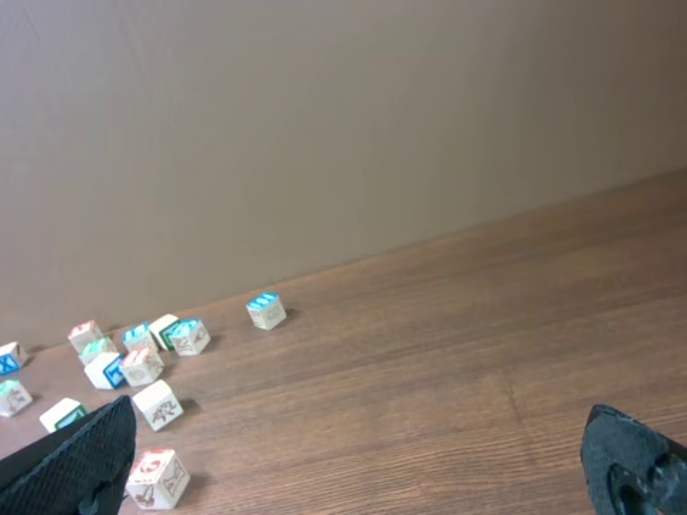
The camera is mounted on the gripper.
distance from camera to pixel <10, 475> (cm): 6.5
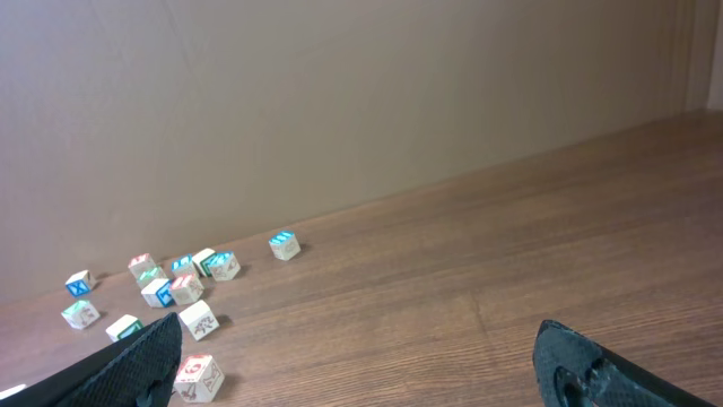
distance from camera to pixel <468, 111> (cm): 59.4
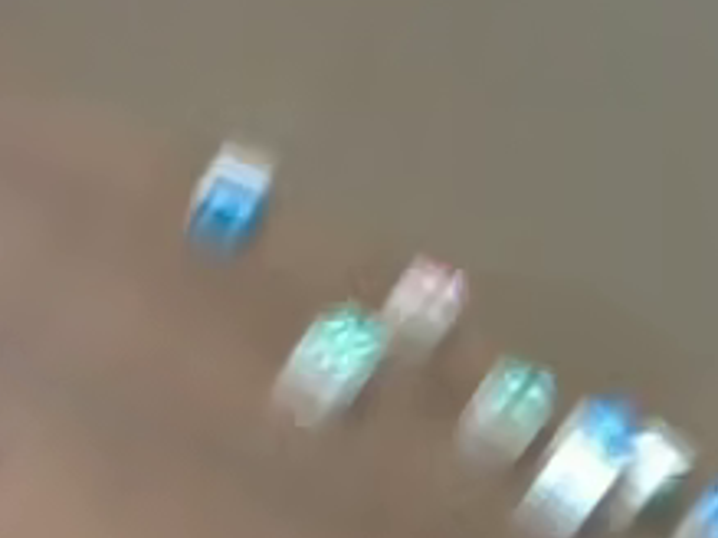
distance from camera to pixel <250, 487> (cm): 41.6
